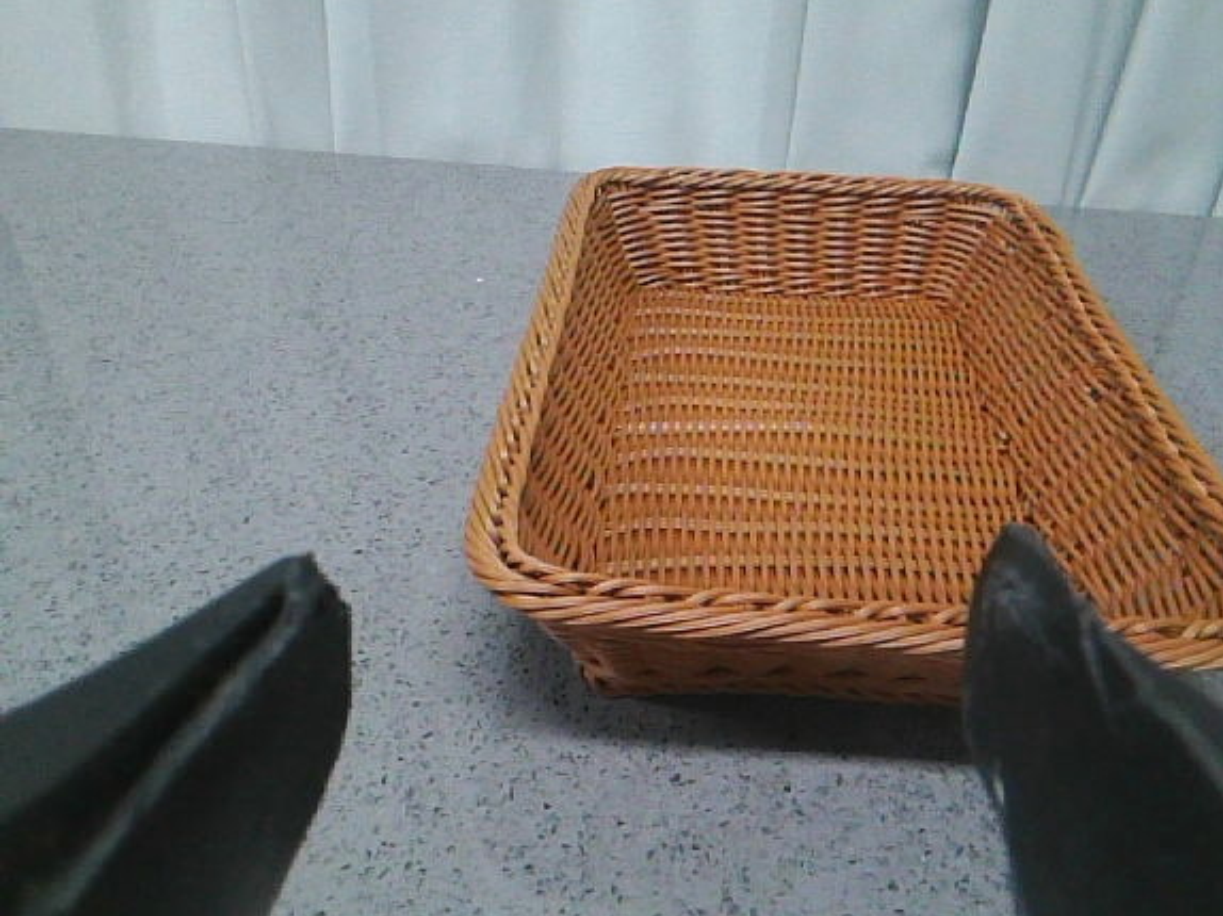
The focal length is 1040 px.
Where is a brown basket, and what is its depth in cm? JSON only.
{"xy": [793, 386], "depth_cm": 48.4}
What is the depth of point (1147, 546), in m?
0.357
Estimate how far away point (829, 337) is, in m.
0.525
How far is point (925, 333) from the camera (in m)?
0.534
